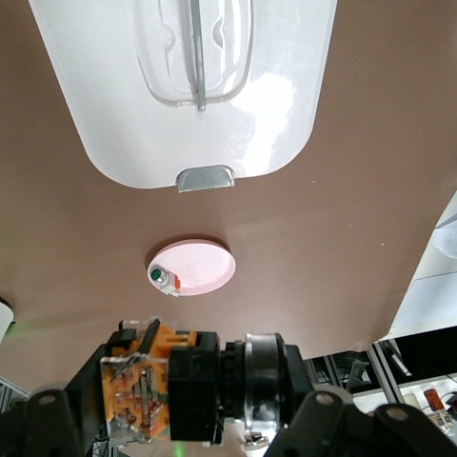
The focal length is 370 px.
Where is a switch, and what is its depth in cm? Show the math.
Location: (165, 280)
Edges: (149, 274), (178, 287)
Span in pixels = √((178 - 149)² + (287 - 274)²) = 32 px
Real span ≈ 7.1 cm
Depth = focal length × real span / span in pixels = 370 × 7.1 / 32 = 82.1 cm
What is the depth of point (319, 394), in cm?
11.4
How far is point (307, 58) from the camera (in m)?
0.325
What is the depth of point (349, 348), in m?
1.267
